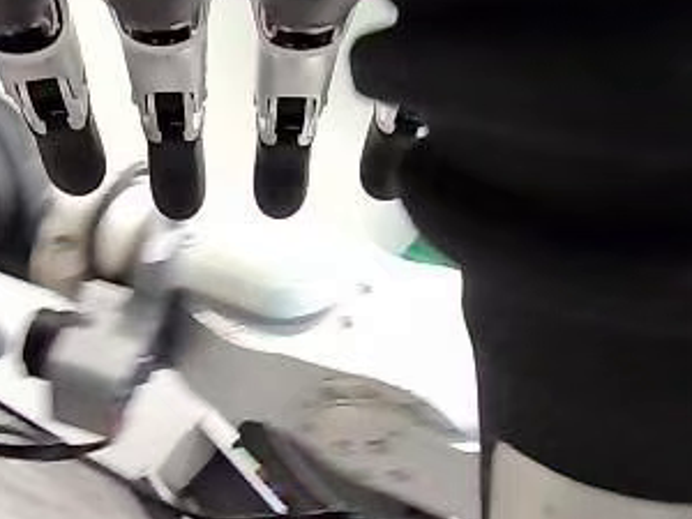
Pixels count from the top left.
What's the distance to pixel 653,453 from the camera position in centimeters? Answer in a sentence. Pixel 653,453 sits 7.2 cm from the camera.
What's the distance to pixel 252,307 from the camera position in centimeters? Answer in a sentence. Pixel 252,307 sits 25.8 cm from the camera.
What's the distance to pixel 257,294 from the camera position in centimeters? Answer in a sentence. Pixel 257,294 sits 25.8 cm from the camera.
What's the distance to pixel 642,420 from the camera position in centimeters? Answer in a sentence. Pixel 642,420 sits 7.0 cm from the camera.
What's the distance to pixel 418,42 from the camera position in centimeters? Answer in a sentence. Pixel 418,42 sits 6.2 cm from the camera.
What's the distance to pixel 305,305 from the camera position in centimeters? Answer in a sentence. Pixel 305,305 sits 25.9 cm from the camera.
